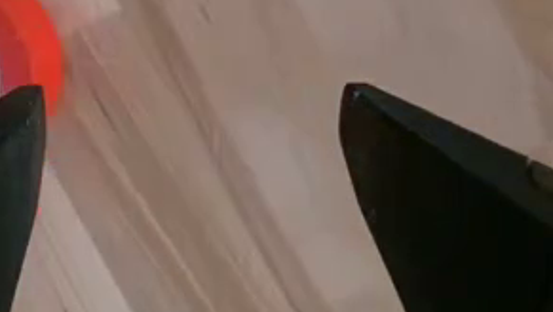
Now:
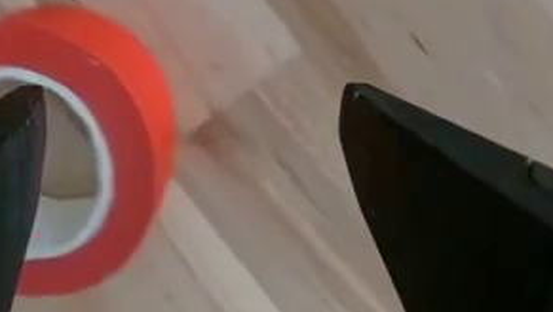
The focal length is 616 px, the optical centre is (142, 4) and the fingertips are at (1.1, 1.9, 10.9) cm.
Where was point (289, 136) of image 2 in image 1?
[102, 72]
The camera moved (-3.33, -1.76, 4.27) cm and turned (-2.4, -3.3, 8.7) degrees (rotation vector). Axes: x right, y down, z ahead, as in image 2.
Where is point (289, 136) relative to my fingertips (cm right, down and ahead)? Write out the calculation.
Match in image 1: (102, 72)
Lens distortion: small
Corrected for the turn = (102, 72) rotated by (2.4, 3.3, -8.7) degrees = (146, 49)
Shift in x = 146 - 289 = -143 px
Pixels from centre = 146 - 142 = 4 px
Depth = (focal length × move right - pixels from centre × move ahead) / shift = (616 × (-3.33) - 4 × 4.27) / (-143) = (-2051.28 - 17.08) / (-143) = -2068.36 / (-143) = 14.5 cm
Right of the camera = (x - centre x) × depth / focal length = (289 - 142) × 14.5 / 616 = 3.5 cm
Down from the camera = (y - centre y) × depth / focal length = (136 - 4) × 14.5 / 616 = 3.1 cm
From the fingertips = (right, down, depth) - fingertips = (3.5, 3.1, 14.5) - (1.1, 1.9, 10.9) = (2.4, 1.2, 3.6) cm
Between the fingers? no
